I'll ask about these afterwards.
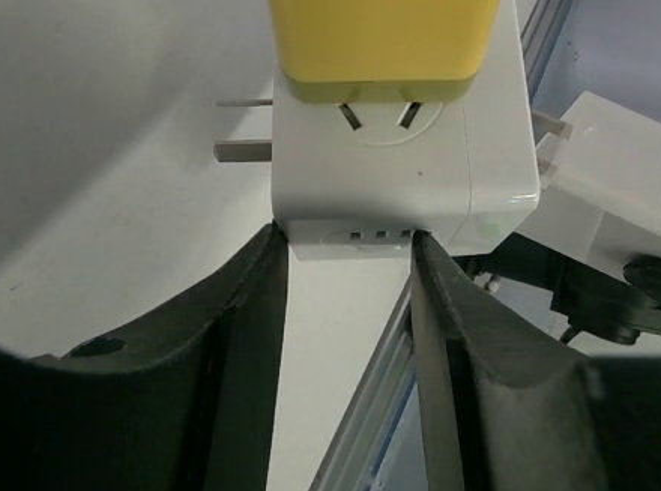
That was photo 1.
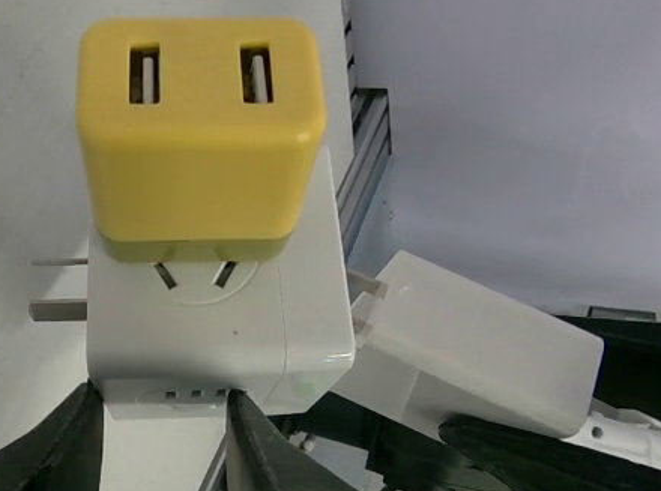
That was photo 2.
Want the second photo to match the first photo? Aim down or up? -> Down.
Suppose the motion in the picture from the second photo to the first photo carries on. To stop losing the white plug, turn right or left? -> Right.
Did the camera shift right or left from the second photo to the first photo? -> Left.
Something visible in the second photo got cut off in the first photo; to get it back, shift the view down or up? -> Up.
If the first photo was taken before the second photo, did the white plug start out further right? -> Yes.
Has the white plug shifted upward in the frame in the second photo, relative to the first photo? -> No.
